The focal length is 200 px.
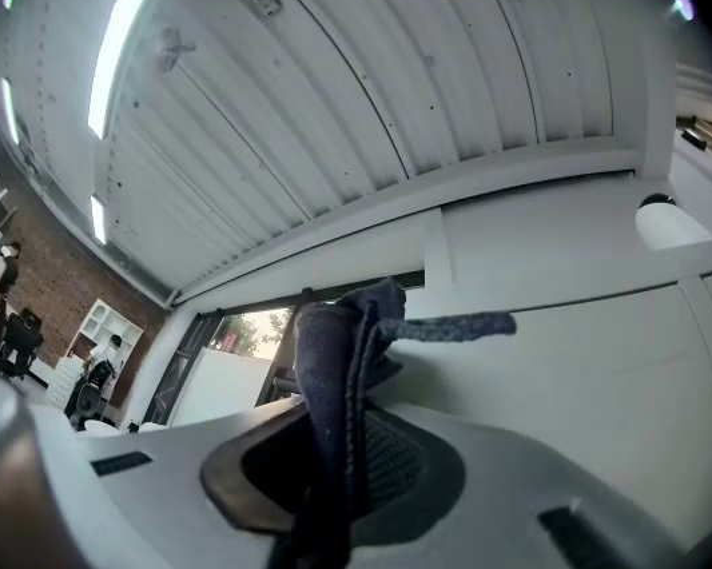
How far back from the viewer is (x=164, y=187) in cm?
128.6

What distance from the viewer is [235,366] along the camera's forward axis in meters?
1.535

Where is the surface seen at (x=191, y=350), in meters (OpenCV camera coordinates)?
(-2.298, 0.919, 2.229)

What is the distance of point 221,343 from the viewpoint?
1970 mm

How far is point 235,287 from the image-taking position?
6.029 ft

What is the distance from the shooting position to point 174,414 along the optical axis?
1535 mm

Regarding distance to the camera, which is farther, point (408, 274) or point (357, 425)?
point (408, 274)

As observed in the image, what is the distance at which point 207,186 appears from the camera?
4.161ft

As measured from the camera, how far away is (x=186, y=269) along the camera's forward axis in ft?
7.818

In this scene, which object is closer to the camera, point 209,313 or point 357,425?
point 357,425

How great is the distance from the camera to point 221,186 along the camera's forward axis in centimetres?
126.5

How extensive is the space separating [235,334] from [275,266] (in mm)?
1034

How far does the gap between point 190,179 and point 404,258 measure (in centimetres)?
173.6

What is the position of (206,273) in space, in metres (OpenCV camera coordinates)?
(-2.040, -0.179, 2.350)

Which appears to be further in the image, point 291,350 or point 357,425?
point 291,350

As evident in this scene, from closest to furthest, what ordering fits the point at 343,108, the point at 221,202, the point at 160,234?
the point at 343,108, the point at 221,202, the point at 160,234

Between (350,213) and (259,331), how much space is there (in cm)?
132.5

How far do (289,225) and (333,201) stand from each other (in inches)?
17.13

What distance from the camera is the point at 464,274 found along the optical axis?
27.07 inches

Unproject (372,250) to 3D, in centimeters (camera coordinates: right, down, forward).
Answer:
(9.1, -19.3, 114.2)

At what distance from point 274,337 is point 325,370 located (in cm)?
162.8

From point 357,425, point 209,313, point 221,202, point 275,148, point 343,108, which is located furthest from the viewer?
point 209,313

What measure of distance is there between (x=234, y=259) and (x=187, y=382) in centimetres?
161.7
